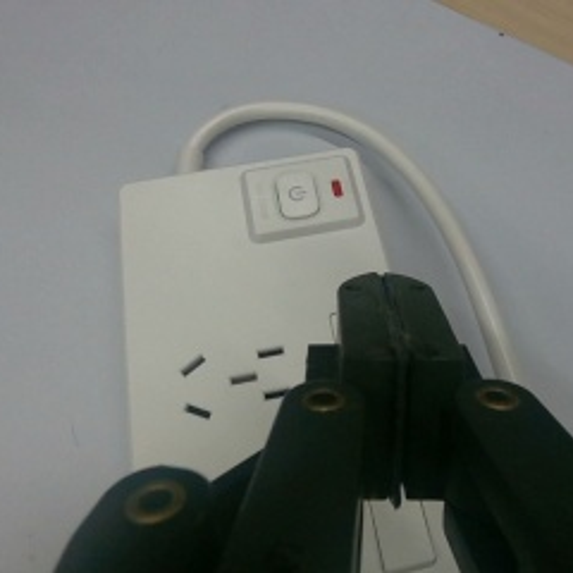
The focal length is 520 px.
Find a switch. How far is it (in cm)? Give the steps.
Pixel: (297, 185)
Edge pixels: (278, 198), (315, 191)
Span in the image = sqrt((315 - 278)**2 + (198 - 191)**2) = 38 px
Physical span ~ 1.3 cm
Distance = focal length * physical span / span in the image = 520 * 1.3 / 38 = 17.8 cm
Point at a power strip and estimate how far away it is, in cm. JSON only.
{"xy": [249, 235], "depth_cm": 17.0}
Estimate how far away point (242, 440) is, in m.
0.145
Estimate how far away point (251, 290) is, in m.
0.163
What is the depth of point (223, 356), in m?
0.154
